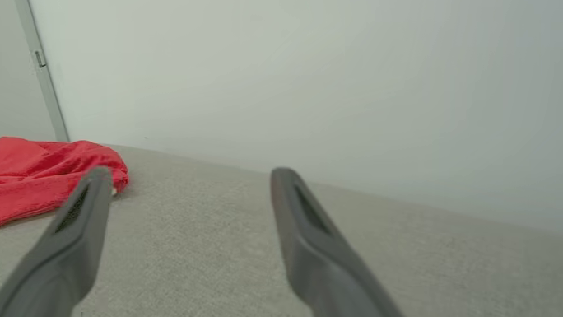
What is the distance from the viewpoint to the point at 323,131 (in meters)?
0.62

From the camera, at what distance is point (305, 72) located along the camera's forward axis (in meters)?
0.60

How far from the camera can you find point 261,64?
24.53 inches

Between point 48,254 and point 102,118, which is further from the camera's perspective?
point 102,118

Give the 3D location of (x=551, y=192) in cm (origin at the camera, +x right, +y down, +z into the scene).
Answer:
(30.3, 3.9, 53.4)

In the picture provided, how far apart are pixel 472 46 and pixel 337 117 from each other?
0.18 m

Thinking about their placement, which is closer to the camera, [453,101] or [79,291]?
[79,291]

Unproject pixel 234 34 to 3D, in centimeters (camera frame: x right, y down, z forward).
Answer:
(-7.3, -19.2, 62.2)

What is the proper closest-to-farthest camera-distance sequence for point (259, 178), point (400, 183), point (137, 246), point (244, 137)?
point (137, 246) < point (259, 178) < point (400, 183) < point (244, 137)

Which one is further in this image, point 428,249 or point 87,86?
point 87,86

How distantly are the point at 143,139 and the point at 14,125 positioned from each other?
311mm

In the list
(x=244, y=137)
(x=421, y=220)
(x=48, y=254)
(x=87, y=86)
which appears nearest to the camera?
(x=48, y=254)

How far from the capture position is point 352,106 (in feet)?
1.94

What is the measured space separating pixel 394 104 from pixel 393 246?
0.860 ft

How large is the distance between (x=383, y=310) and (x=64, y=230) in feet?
0.21

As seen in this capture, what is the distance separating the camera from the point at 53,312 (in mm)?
64

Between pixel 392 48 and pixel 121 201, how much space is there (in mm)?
379

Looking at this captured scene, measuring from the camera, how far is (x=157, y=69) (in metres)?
0.71

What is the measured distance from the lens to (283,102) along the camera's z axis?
0.63 meters

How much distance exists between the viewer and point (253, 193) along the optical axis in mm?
443

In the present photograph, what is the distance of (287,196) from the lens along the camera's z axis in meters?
0.10

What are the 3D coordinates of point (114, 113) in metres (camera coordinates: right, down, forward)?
(-0.354, -0.099, 0.813)

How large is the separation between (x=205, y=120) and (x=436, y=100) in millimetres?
360
